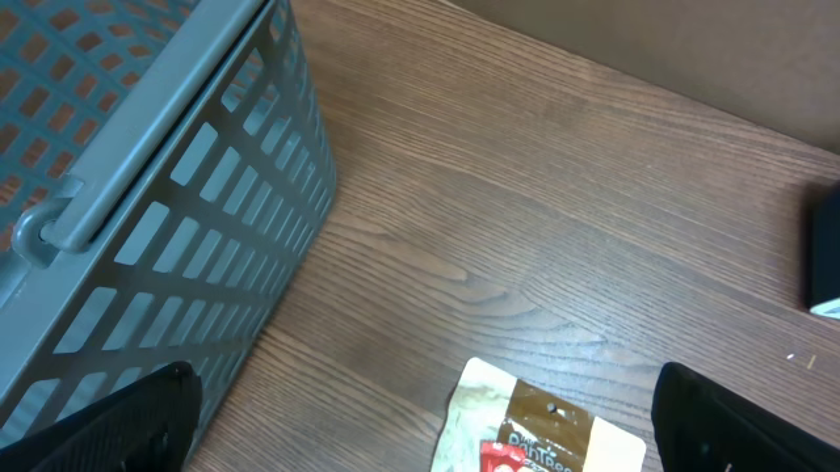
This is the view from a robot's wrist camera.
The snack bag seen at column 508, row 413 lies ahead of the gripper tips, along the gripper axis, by 0.179 meters.
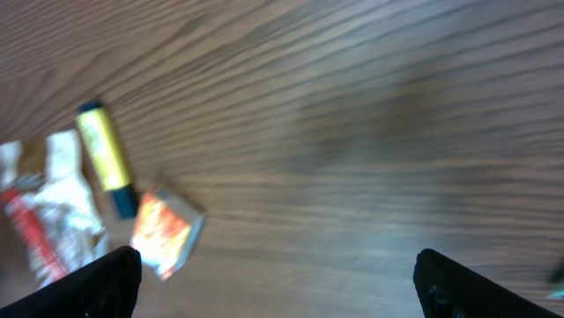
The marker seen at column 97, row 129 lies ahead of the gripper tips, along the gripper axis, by 0.173 meters.
